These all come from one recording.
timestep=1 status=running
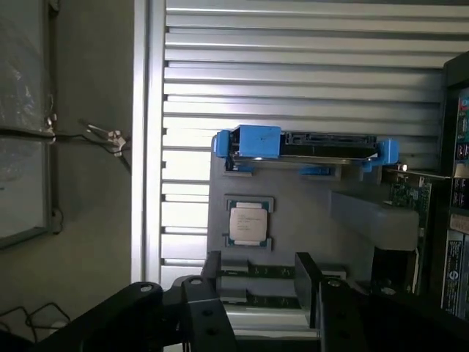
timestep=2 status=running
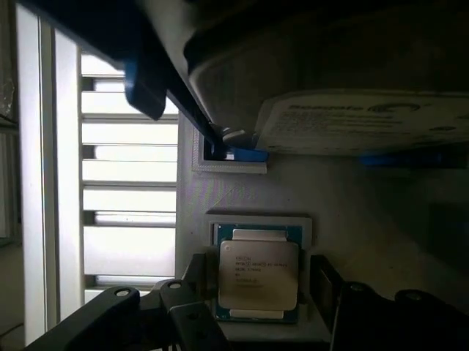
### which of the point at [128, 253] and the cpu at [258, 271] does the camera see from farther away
The point at [128, 253]

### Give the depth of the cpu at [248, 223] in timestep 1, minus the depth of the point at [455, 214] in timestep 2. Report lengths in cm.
16.7 centimetres

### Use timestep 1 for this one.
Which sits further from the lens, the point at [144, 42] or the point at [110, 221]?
The point at [110, 221]

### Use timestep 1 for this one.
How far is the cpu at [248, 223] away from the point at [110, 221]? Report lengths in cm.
About 101.5 centimetres

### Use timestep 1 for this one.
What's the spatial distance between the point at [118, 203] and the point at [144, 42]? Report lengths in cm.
About 95.6 centimetres

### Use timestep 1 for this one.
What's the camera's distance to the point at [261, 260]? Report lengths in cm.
About 34.3 centimetres

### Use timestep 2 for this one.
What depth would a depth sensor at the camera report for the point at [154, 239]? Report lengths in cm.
About 17.5 centimetres

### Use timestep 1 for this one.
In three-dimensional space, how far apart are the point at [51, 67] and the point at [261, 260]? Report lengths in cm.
About 122.4 centimetres

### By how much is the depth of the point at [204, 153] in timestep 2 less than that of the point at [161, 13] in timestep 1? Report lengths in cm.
21.3 centimetres

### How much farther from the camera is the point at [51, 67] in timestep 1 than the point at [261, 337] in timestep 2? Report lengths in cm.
96.8 centimetres

